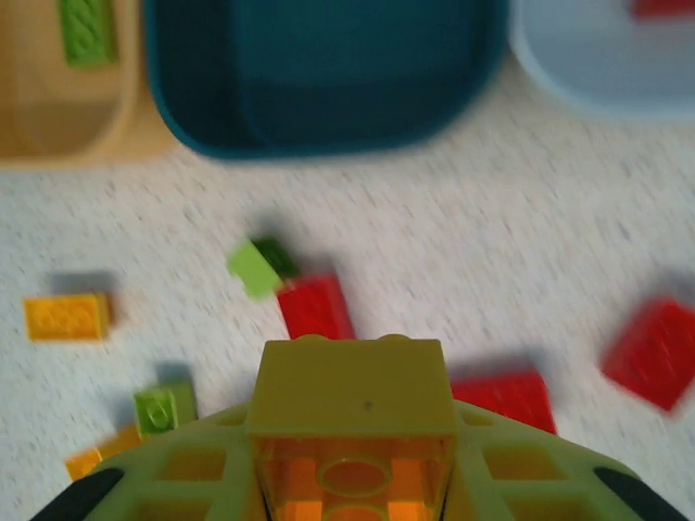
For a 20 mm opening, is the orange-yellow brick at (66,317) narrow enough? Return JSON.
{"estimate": false}
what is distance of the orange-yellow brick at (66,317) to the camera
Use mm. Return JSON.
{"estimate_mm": 290}
